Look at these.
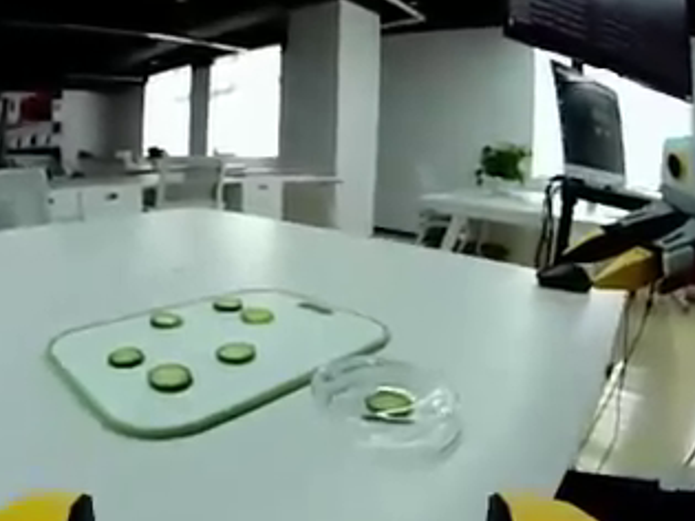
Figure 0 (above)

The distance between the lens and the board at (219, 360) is 35.6 cm.
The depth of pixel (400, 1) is 423.6 cm.
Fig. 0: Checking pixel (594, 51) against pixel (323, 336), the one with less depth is pixel (323, 336).
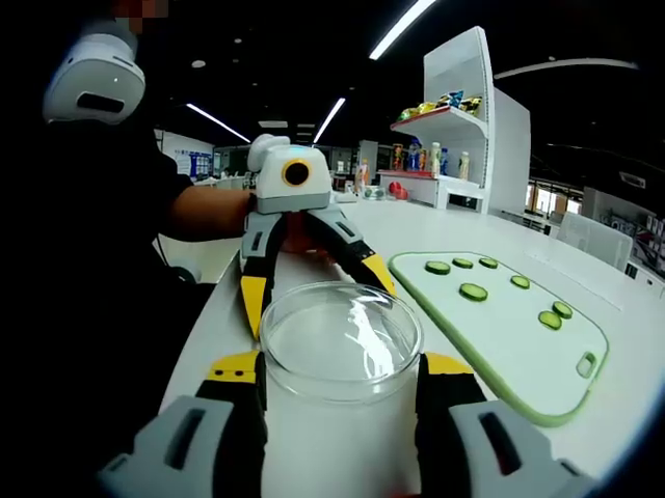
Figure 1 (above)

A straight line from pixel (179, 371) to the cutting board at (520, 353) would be 23.9 cm long.
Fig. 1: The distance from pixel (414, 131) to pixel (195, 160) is 680.9 cm.
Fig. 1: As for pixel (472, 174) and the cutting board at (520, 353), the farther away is pixel (472, 174).
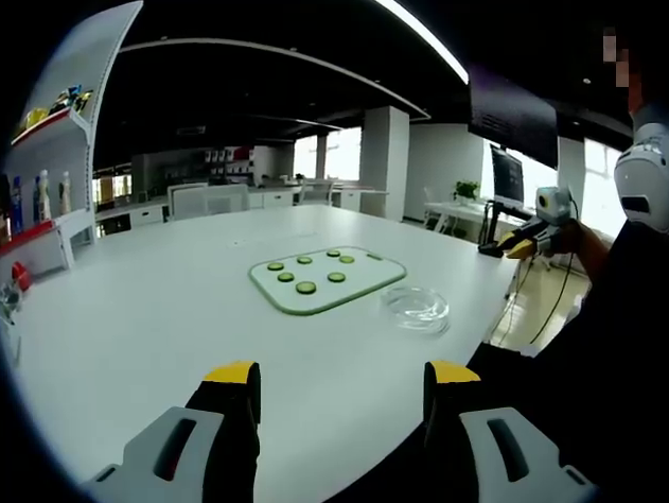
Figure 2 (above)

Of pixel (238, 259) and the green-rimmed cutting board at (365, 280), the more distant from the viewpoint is pixel (238, 259).
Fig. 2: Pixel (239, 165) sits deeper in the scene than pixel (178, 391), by 519.7 cm.
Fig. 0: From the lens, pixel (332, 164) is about 435.9 cm away.
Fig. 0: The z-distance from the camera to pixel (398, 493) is 22.9 cm.
